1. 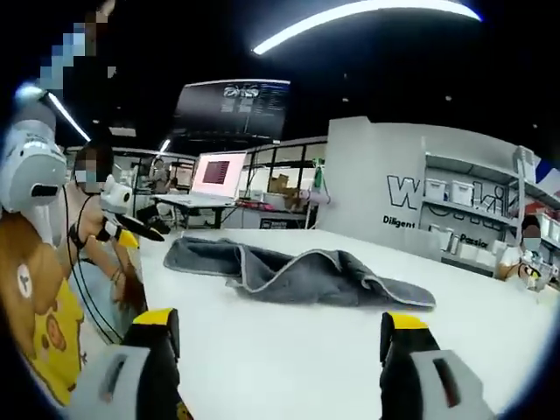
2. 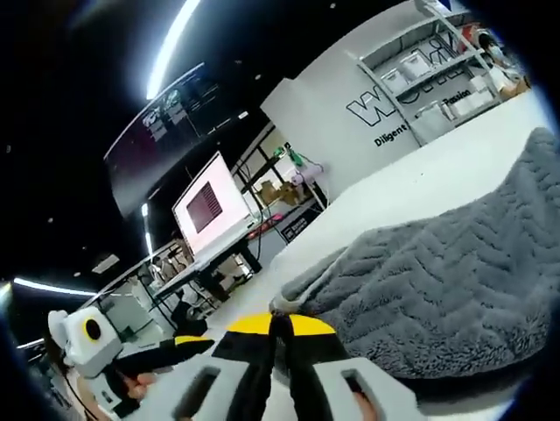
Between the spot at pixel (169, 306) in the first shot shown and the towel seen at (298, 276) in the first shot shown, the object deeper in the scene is the towel seen at (298, 276) in the first shot shown.
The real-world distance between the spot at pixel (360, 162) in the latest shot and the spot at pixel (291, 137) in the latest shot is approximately 119.0 cm.
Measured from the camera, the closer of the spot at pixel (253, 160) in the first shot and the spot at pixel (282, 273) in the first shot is the spot at pixel (282, 273) in the first shot.
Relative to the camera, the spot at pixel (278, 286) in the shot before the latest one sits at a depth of 31.0 cm.
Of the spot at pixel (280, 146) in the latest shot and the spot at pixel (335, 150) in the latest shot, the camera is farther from the spot at pixel (280, 146) in the latest shot.
